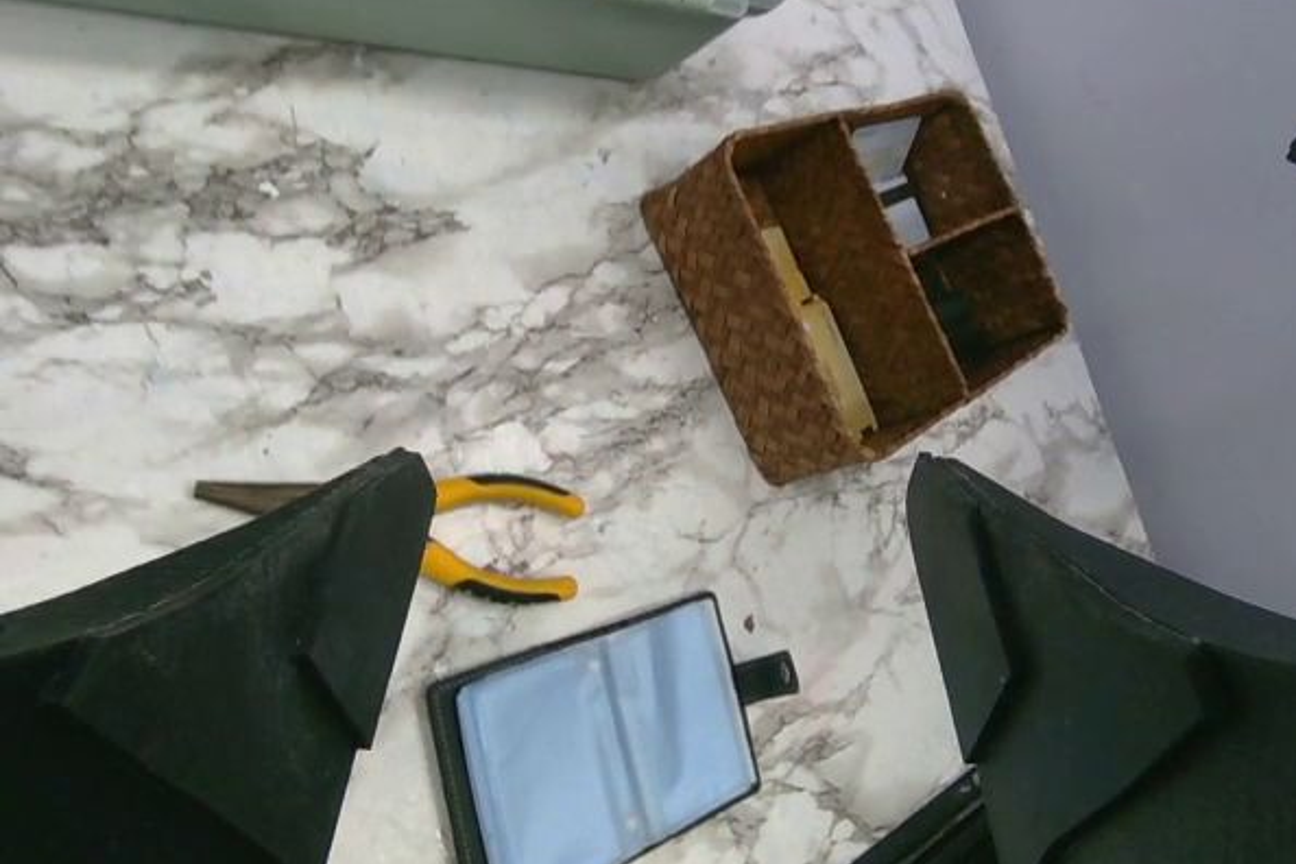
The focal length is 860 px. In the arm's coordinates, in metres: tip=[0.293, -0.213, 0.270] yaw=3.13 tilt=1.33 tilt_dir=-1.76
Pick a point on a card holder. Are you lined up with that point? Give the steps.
Card holder: at (594, 745)
Spot straight below the gripper: (312, 617)
Gap right in the picture: about 0.130 m
Gap up in the picture: about -0.048 m
Picture right, in the arm's axes = (cos(yaw), sin(yaw)) = (cos(3.13), sin(3.13)) = (-1.000, 0.012)
Picture up, in the arm's axes = (-sin(yaw), cos(yaw)) = (-0.012, -1.000)
Move = gap right * picture right + gap up * picture up = 0.130 * (-1.000, 0.012) + (-0.048) * (-0.012, -1.000) = (-0.129, 0.050) m
Goal = tip + move = (0.293, -0.213) + (-0.129, 0.050) = (0.164, -0.163) m
Length of the move = sqrt((-0.129)^2 + 0.050^2) = 0.138 m
Lined up (within 0.02 m)? 0.138 >= 0.02, so no
